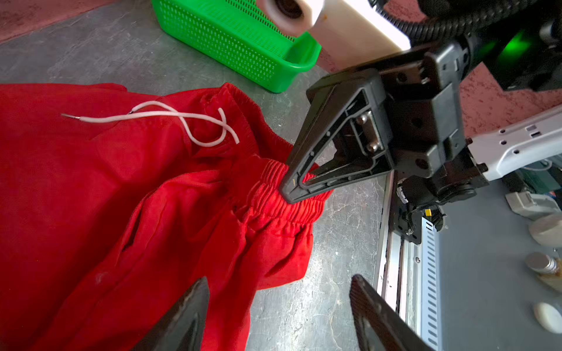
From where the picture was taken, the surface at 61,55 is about 33 cm away.
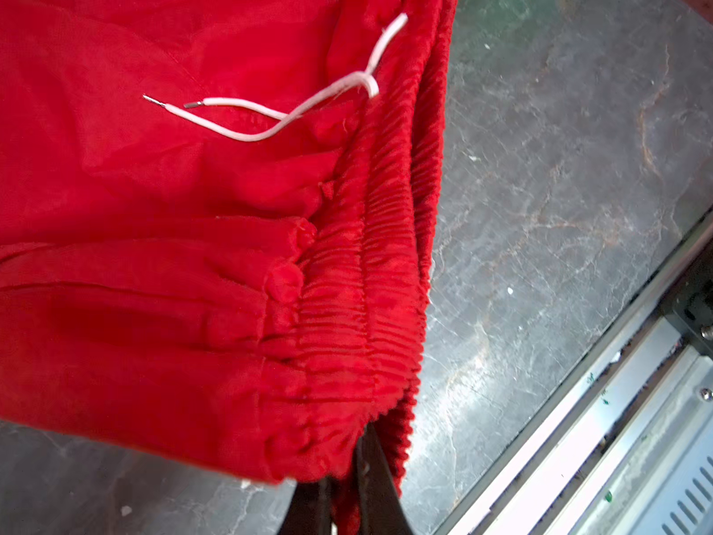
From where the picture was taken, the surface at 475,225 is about 29 cm away.
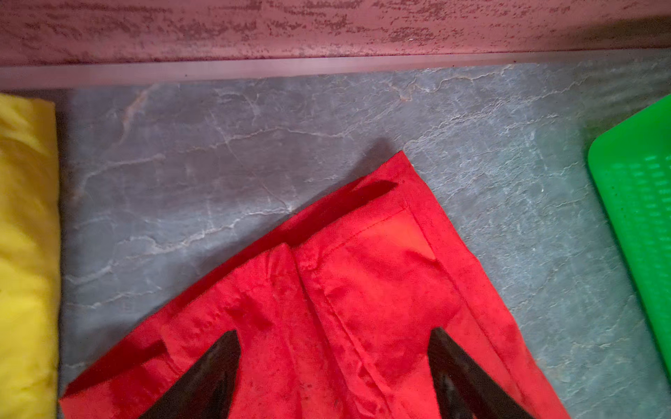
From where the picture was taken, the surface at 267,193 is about 21 cm away.
